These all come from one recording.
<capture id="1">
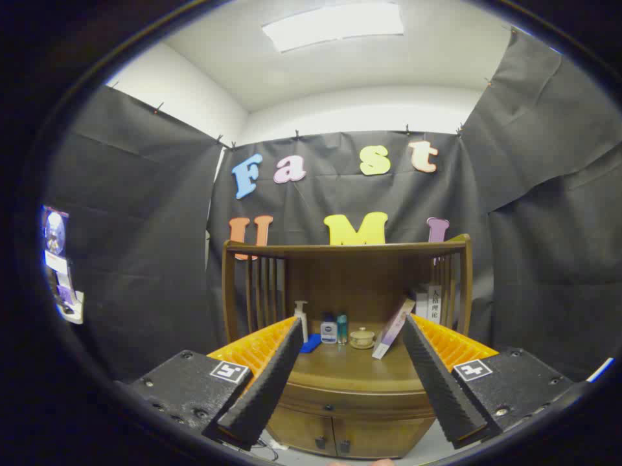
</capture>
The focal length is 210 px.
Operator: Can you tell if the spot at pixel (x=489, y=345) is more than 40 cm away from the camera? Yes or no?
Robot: yes
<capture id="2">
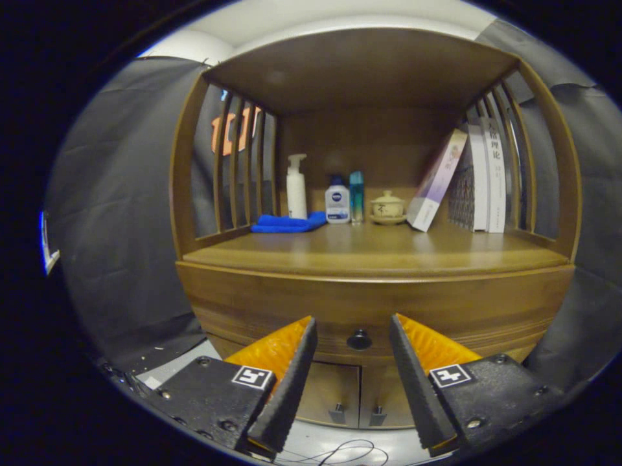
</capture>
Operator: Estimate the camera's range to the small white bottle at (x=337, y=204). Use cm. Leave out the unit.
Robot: 49.8
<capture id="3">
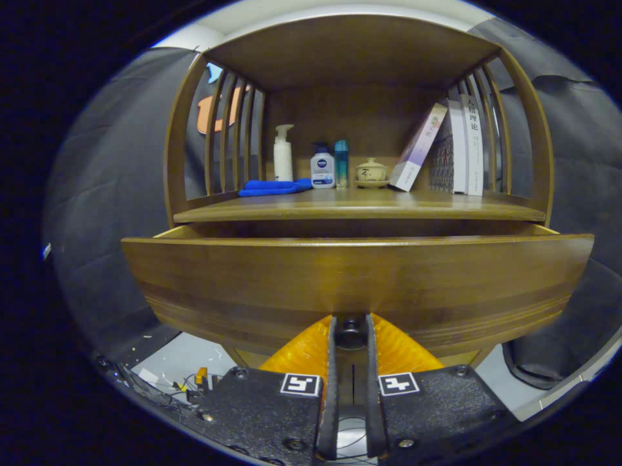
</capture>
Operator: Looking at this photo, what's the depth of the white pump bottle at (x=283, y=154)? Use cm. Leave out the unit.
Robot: 47.3
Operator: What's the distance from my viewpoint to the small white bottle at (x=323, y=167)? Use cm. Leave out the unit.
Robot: 50.2
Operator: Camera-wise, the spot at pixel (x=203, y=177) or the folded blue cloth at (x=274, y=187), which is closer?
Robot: folded blue cloth at (x=274, y=187)
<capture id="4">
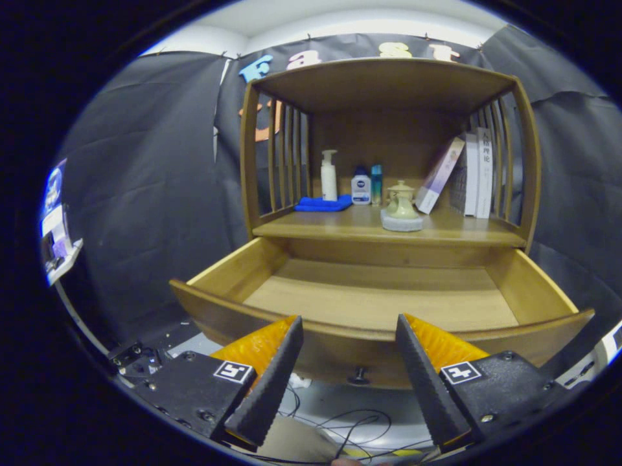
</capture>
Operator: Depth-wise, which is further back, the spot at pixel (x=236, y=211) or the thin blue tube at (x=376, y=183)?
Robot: spot at pixel (x=236, y=211)
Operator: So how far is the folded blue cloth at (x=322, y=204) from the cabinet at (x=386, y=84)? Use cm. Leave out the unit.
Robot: 40.3
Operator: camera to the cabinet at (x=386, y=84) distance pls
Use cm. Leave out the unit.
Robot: 33.7
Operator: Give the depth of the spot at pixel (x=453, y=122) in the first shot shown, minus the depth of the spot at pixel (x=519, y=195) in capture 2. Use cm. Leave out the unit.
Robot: 101.4
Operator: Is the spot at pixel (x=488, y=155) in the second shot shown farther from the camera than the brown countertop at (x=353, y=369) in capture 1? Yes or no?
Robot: no
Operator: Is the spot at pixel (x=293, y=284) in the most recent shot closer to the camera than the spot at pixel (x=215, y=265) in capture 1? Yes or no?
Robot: yes
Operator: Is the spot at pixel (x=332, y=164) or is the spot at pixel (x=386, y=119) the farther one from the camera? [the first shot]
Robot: spot at pixel (x=386, y=119)
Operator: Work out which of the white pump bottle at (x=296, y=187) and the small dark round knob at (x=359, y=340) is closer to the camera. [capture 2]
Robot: small dark round knob
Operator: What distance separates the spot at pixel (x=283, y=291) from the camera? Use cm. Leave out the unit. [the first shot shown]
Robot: 75.6
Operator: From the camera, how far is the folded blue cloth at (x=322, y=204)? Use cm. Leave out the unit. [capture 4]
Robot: 56.5
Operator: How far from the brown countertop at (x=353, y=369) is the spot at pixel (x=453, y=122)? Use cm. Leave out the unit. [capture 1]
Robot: 203.9
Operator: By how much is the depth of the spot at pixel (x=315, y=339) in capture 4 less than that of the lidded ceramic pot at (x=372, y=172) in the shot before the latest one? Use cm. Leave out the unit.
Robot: 28.4
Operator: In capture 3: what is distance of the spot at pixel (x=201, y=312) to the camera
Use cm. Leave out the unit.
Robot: 18.2
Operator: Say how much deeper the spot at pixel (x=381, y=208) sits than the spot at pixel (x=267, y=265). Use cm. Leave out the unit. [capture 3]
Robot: 6.3
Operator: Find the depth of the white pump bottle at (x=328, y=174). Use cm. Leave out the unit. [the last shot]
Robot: 59.4
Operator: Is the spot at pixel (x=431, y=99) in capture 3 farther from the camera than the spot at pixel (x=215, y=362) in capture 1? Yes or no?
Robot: yes
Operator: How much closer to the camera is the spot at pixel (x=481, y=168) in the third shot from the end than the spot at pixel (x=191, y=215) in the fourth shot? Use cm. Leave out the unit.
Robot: 73.5
